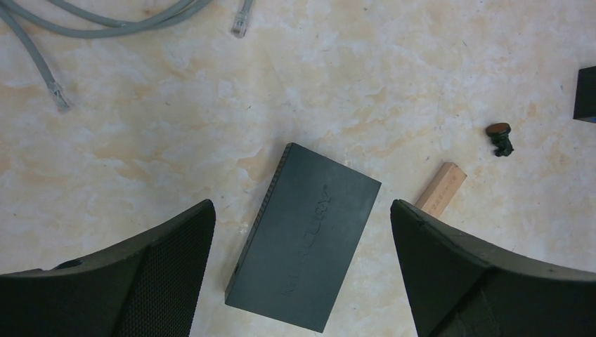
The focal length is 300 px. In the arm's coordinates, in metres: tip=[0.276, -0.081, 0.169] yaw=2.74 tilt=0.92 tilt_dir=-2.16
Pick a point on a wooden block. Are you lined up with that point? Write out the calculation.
Wooden block: pixel (435, 198)
Spot straight below the gripper: (267, 193)
Error right in the picture ≈ 0.186 m
Error up in the picture ≈ -0.007 m
Picture right, in the arm's axes = (cos(yaw), sin(yaw)) = (cos(2.74), sin(2.74)) = (-0.920, 0.391)
Picture up, in the arm's axes = (-sin(yaw), cos(yaw)) = (-0.391, -0.920)
Move = error right × picture right + error up × picture up = 0.186 × (-0.920, 0.391) + (-0.007) × (-0.391, -0.920) = (-0.168, 0.079) m
Goal = tip + move = (0.276, -0.081) + (-0.168, 0.079) = (0.108, -0.002) m
Length of the move = √((-0.168)² + 0.079²) = 0.186 m
Lined up (within 0.02 m)? 0.186 ≥ 0.02, so no
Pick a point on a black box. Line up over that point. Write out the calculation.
Black box: pixel (296, 254)
Spot straight below the gripper: (267, 193)
Error right in the picture ≈ 0.028 m
Error up in the picture ≈ -0.056 m
Picture right, in the arm's axes = (cos(yaw), sin(yaw)) = (cos(2.74), sin(2.74)) = (-0.920, 0.391)
Picture up, in the arm's axes = (-sin(yaw), cos(yaw)) = (-0.391, -0.920)
Move = error right × picture right + error up × picture up = 0.028 × (-0.920, 0.391) + (-0.056) × (-0.391, -0.920) = (-0.004, 0.062) m
Goal = tip + move = (0.276, -0.081) + (-0.004, 0.062) = (0.272, -0.019) m
Length of the move = √((-0.004)² + 0.062²) = 0.062 m
Lined up before the move (within 0.02 m)? 0.062 ≥ 0.02, so no
